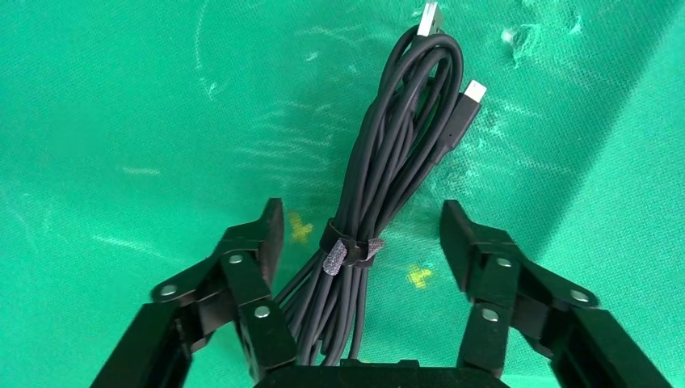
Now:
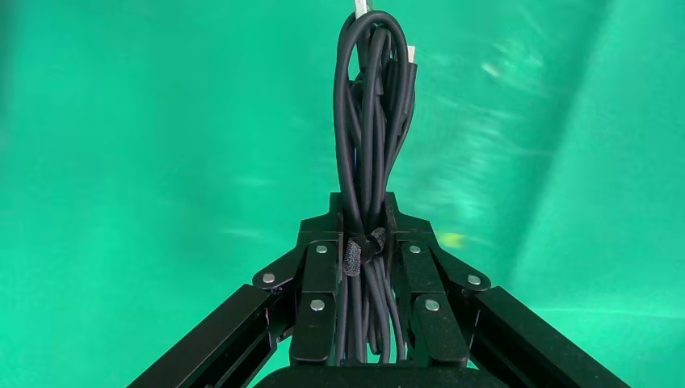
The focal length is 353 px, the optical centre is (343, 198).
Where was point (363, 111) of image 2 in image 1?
moved
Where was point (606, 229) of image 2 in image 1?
[591, 262]
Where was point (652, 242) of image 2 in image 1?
[646, 284]
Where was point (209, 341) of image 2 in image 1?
on the gripper
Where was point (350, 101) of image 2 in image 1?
moved
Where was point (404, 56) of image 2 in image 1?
moved
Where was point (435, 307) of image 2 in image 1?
on the gripper
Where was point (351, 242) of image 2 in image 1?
moved
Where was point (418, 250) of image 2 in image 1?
on the gripper
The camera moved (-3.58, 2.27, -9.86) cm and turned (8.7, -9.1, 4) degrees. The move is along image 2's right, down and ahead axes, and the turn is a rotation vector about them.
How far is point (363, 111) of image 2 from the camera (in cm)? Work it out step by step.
Same point in image 1: it moved, so can't triangulate
Depth ≈ 14.1 cm
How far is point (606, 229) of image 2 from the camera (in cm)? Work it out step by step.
Same point in image 1: (591, 262)
Lens distortion: small
Without the rotation = (591, 262) rotated by (-8.7, 9.1, -4) degrees = (706, 310)
Parallax in x = 706 - 606 = 100 px
Pixels from centre = 706 - 343 = 363 px
Depth = (focal length · move right - pixels from centre · move ahead) / parallax = (353 · (-3.58) - 363 · (-9.86)) / 100 = (-1263.74 - (-3579.18)) / 100 = 2315.44 / 100 = 23.2 cm
